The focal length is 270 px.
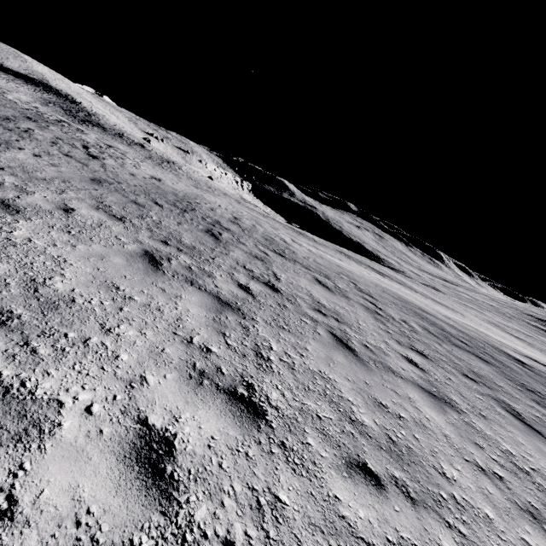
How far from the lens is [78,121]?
60.8 metres

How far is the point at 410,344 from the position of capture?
736 centimetres

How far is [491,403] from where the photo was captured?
585cm

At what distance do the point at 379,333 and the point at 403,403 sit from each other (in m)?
2.99

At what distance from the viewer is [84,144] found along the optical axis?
1435cm

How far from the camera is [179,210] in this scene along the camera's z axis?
10328 millimetres

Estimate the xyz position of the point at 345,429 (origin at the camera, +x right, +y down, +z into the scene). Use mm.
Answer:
(825, 1792, 3125)

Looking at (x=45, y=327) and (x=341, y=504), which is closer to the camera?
(x=341, y=504)

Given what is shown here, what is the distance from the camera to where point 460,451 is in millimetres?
3707

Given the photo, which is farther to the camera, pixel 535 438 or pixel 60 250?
pixel 535 438

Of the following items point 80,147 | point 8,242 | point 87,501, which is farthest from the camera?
point 80,147

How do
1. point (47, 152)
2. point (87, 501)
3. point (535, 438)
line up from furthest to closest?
point (47, 152)
point (535, 438)
point (87, 501)

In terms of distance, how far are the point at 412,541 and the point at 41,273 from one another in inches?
183

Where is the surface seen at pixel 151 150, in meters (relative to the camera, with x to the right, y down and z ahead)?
(-30.87, -31.08, 69.31)

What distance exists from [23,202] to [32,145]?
662 cm

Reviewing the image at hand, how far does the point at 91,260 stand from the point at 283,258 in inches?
280

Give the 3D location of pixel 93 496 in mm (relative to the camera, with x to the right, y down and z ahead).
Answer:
(-1033, 1288, 1570)

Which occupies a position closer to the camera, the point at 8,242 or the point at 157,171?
the point at 8,242

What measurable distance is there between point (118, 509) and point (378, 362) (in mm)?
4810

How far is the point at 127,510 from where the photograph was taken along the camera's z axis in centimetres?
158

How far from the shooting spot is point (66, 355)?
2416 millimetres

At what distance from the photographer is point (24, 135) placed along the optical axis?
10359mm

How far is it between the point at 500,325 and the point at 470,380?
6507 centimetres
